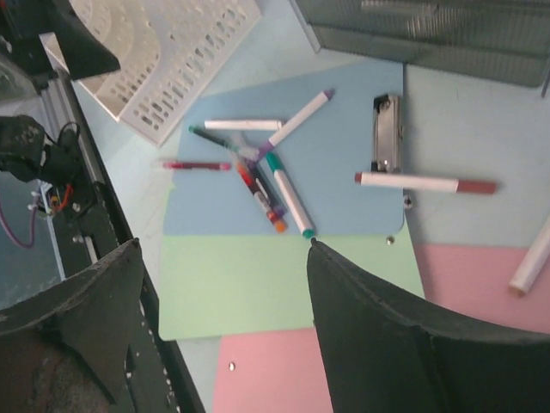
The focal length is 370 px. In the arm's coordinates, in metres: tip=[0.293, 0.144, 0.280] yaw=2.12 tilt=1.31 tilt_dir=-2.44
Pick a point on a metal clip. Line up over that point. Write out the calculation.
Metal clip: at (388, 125)
Spot straight below the gripper: (356, 309)
Gap right in the image ≈ 0.058 m
Gap up in the image ≈ 0.185 m
Image right, in the arm's axes = (cos(yaw), sin(yaw)) = (cos(2.12), sin(2.12)) = (-0.522, 0.853)
Image up, in the arm's axes = (-sin(yaw), cos(yaw)) = (-0.853, -0.522)
Move = gap right * image right + gap up * image up = 0.058 * (-0.522, 0.853) + 0.185 * (-0.853, -0.522) = (-0.188, -0.047) m
Goal = tip + move = (0.293, 0.144) + (-0.188, -0.047) = (0.105, 0.097) m
Distance to move = sqrt((-0.188)^2 + (-0.047)^2) = 0.194 m
Lined up to begin with (within 0.02 m)? 0.194 >= 0.02, so no
